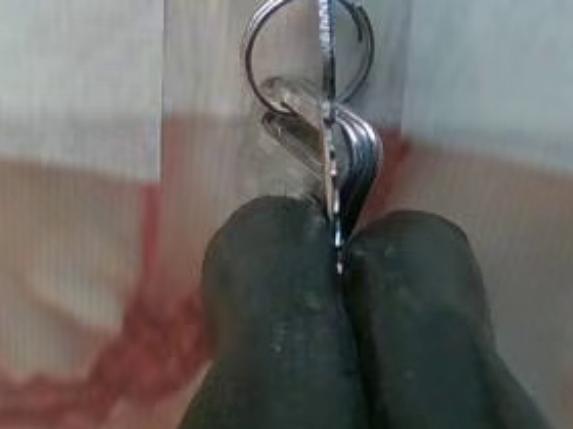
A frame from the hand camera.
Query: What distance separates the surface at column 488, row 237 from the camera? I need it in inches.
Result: Somewhere near 4.6 inches.
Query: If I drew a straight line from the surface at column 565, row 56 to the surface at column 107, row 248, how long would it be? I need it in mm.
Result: That's roughly 71 millimetres.
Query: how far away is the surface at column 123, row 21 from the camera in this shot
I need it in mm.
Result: Maybe 110 millimetres.
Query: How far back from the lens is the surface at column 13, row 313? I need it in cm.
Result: Somewhere near 13.5 centimetres.
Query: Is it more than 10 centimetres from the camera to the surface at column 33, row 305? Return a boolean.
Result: true
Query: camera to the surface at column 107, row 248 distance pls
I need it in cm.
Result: I'd estimate 12.6 centimetres.
